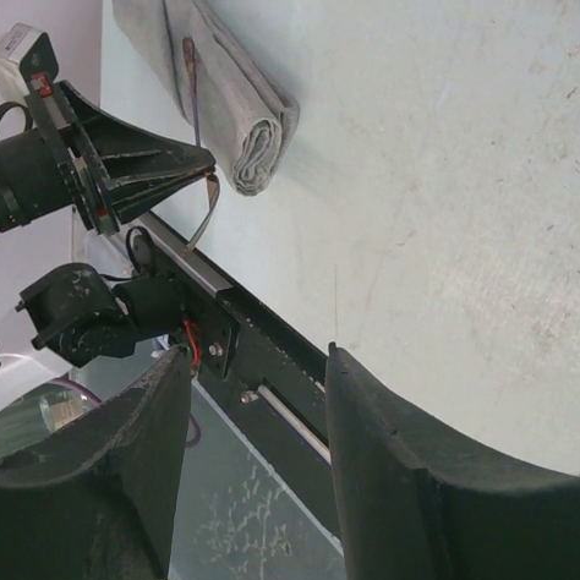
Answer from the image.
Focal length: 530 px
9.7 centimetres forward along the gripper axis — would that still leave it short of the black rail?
Yes

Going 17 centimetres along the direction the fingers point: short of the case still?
Yes

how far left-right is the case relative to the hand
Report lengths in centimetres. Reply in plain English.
0.4 centimetres to the left or so.

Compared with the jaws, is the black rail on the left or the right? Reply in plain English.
Right for the black rail.

